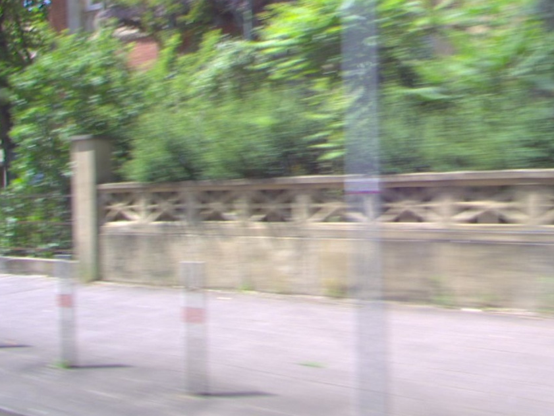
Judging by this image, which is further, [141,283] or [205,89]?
[205,89]

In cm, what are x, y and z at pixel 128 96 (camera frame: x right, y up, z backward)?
(-227, 168, -1068)

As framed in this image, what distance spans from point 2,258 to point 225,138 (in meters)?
5.01

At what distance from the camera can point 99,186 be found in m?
10.0

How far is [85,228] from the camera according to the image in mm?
10191

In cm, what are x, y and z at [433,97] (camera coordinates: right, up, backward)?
(197, 135, -798)

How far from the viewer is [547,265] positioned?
598 cm

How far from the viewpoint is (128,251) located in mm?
9745

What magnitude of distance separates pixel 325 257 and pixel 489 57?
12.1 ft

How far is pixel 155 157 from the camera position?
9.27 m

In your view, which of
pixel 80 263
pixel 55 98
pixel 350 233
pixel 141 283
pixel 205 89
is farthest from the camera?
pixel 205 89

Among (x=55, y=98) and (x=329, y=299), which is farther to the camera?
(x=55, y=98)

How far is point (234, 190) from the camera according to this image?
8.50m

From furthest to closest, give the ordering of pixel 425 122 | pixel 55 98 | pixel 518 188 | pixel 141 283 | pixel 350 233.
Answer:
pixel 55 98, pixel 141 283, pixel 425 122, pixel 350 233, pixel 518 188

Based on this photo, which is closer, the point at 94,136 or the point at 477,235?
the point at 477,235

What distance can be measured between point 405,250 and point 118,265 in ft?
15.1

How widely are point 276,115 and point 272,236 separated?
5.07 feet

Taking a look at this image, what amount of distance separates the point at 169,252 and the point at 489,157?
465 cm

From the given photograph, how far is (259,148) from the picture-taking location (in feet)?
26.9

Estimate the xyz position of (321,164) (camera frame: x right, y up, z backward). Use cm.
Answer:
(57, 53, -830)

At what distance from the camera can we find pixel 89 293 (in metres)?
9.22

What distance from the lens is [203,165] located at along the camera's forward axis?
29.2 feet

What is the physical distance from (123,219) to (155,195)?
0.77 m
